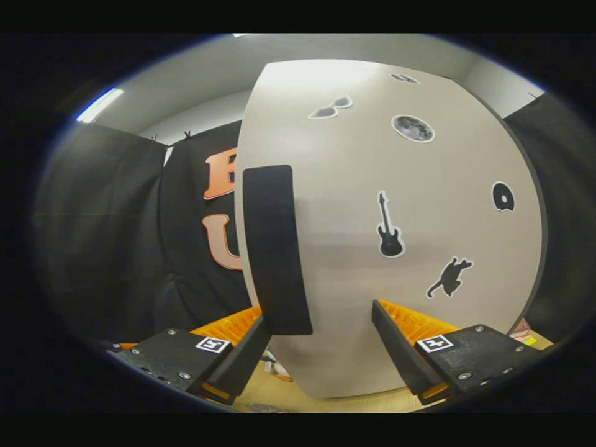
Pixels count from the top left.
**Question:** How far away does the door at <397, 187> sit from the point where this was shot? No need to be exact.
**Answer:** Close to 16 centimeters.

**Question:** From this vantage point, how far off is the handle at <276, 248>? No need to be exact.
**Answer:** The camera is 12 centimeters from the handle at <276, 248>.

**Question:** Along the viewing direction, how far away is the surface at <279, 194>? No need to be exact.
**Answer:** Somewhere near 12 centimeters.

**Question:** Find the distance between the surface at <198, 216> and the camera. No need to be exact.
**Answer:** Estimated at 80 centimeters.

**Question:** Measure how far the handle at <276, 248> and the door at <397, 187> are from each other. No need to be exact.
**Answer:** ~12 centimeters

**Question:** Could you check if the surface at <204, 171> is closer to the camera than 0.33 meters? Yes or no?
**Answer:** no

